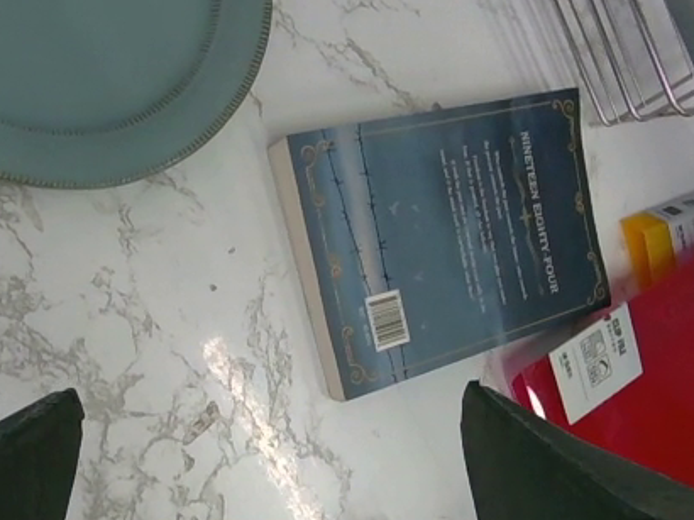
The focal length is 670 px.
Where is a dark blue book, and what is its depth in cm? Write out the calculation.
Location: (444, 234)
Opposite edges: (421, 113), (480, 351)
Size in the image = sqrt((480 - 421)^2 + (351 - 113)^2) = 245 px
Actual size ≈ 14.4 cm
Depth = focal length * actual size / size in the image = 670 * 14.4 / 245 = 39.4 cm
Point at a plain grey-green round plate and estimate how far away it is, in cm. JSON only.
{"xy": [46, 48], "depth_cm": 32.5}
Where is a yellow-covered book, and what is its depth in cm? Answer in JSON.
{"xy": [674, 232], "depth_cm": 46.5}
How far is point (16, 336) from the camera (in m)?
0.32
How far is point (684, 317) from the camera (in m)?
0.46
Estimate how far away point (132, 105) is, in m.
0.33
